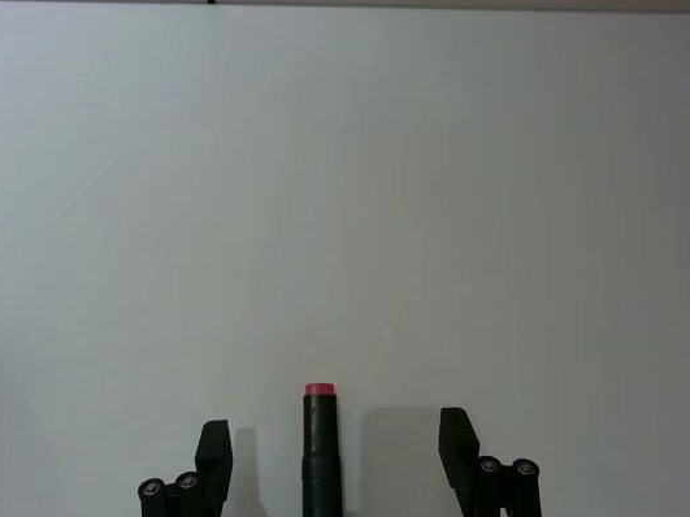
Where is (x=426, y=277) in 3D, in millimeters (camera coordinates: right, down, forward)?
(44, 10, 275)

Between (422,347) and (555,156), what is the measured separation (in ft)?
0.549

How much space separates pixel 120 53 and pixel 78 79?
0.033 metres

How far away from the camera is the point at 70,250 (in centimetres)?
25.9

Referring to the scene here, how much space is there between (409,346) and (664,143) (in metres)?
0.240

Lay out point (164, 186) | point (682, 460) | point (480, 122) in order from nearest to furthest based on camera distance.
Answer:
point (682, 460), point (164, 186), point (480, 122)

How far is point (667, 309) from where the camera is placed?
0.278 metres

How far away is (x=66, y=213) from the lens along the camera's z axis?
0.885 ft

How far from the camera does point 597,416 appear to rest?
24.2 centimetres

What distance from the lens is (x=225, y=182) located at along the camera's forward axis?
0.958 ft

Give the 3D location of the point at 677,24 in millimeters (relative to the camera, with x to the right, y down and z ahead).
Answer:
(267, -189, 424)

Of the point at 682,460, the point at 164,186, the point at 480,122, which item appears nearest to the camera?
the point at 682,460

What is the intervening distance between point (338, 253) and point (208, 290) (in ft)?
0.233

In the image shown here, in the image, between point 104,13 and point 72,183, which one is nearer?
point 72,183

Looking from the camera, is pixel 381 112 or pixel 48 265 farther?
pixel 381 112

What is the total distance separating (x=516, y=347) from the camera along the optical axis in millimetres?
257

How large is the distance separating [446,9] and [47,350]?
359 mm

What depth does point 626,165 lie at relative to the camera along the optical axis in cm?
33.6

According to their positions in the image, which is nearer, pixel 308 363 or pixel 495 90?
pixel 308 363

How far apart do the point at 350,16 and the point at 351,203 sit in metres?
0.166

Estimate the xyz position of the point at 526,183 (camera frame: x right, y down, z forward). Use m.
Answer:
(0.112, -0.046, 0.319)

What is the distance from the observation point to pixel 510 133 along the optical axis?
1.119 feet

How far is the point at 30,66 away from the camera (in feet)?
1.035
